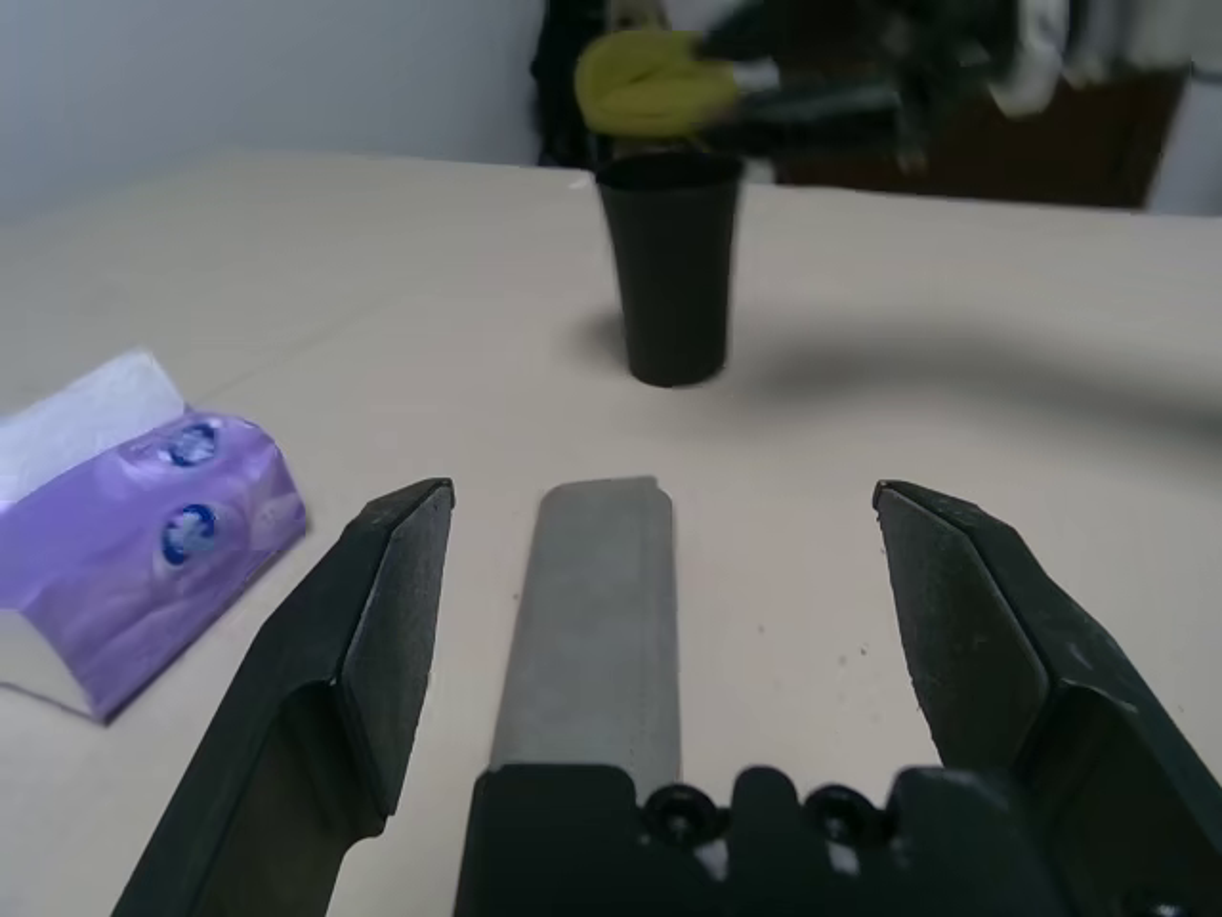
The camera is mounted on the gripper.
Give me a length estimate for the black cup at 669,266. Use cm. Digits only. 13.3
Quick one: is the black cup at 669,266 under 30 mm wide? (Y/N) N.
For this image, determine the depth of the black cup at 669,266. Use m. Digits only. 0.386
